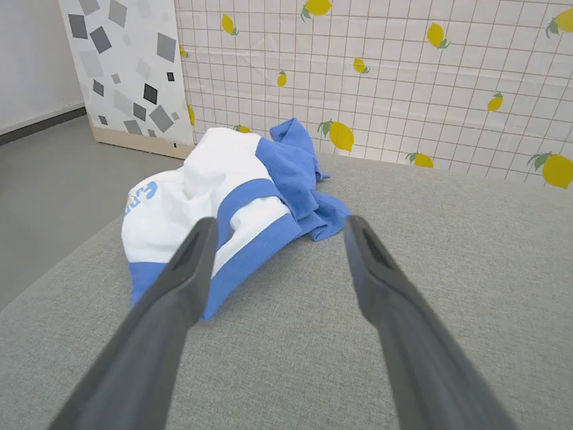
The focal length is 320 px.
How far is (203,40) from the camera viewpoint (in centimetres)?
99.1

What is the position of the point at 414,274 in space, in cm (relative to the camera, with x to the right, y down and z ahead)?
(11.4, 5.3, 29.5)

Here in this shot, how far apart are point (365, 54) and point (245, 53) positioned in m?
0.36

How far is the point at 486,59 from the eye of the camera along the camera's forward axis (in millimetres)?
788

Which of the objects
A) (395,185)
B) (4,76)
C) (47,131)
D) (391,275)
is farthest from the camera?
(47,131)

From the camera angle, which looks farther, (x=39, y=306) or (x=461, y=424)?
(x=39, y=306)

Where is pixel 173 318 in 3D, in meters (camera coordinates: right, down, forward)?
(-0.027, 0.024, 0.075)

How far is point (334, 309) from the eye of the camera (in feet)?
0.88

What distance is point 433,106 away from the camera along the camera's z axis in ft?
2.90

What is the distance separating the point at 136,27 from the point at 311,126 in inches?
27.07

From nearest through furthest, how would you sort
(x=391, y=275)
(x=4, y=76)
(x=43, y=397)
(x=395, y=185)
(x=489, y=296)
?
(x=391, y=275) → (x=43, y=397) → (x=489, y=296) → (x=395, y=185) → (x=4, y=76)

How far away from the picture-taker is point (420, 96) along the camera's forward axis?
88.1 cm

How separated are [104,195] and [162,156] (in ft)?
1.04

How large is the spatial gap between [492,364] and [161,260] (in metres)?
0.27

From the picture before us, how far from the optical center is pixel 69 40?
1136 mm

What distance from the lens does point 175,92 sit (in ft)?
3.69

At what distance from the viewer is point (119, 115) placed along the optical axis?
1.28 meters

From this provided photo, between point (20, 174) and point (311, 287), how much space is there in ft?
4.70

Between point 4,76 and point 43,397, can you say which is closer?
point 43,397

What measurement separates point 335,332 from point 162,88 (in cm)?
115.7

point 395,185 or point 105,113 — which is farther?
point 105,113

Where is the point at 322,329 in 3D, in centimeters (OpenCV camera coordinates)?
(2.7, 8.8, 25.3)

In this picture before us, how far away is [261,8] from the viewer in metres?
0.89
